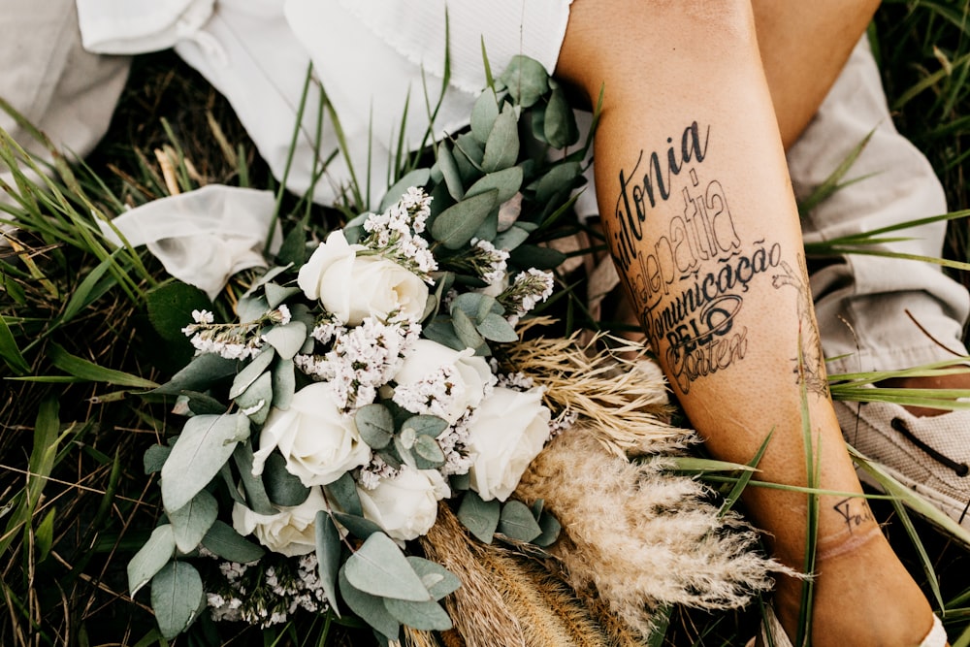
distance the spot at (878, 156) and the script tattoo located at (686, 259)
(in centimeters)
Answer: 34.8
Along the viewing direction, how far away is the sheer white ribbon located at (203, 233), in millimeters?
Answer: 628
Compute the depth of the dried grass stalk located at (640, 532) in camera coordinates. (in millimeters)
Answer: 518
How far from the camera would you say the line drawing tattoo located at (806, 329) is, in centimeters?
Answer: 54.2
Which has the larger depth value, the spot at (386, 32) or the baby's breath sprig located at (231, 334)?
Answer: spot at (386, 32)
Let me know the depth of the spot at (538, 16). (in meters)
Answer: 0.573
